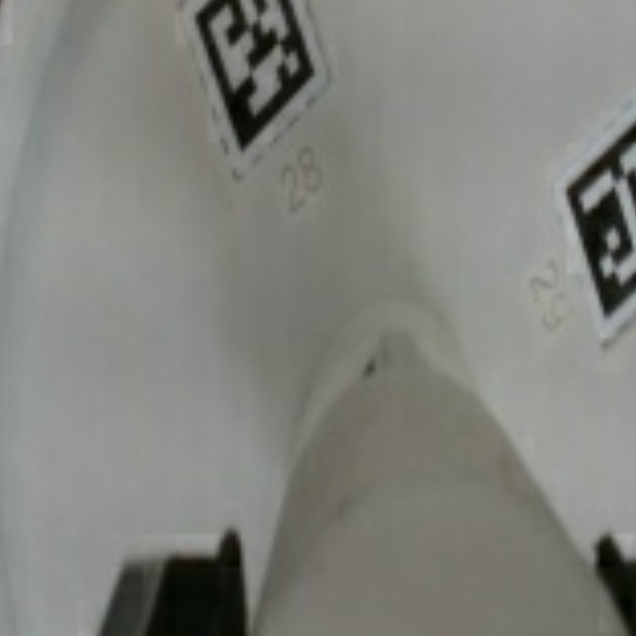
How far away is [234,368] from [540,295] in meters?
0.07

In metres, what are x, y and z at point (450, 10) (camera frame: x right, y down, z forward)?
(0.030, -0.039, 0.142)

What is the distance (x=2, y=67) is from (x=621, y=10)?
136mm

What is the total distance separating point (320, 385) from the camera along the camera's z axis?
14.8 cm

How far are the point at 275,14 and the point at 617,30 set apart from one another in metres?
0.08

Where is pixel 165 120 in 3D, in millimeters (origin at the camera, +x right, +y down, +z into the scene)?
(-35, -26, 152)

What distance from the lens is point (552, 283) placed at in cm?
14.6

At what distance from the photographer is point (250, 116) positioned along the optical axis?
0.15m

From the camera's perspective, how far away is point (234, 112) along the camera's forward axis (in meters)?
0.15

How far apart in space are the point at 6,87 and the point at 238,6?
2.00 inches

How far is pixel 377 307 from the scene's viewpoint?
0.492 feet

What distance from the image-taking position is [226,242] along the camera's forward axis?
0.502ft

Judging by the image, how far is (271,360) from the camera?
0.15 metres

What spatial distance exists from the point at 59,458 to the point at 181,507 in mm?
29

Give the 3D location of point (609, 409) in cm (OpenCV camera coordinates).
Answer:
(6.9, 1.2, 14.8)

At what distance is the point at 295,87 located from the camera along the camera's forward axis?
148 mm

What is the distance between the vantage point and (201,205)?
15.3cm
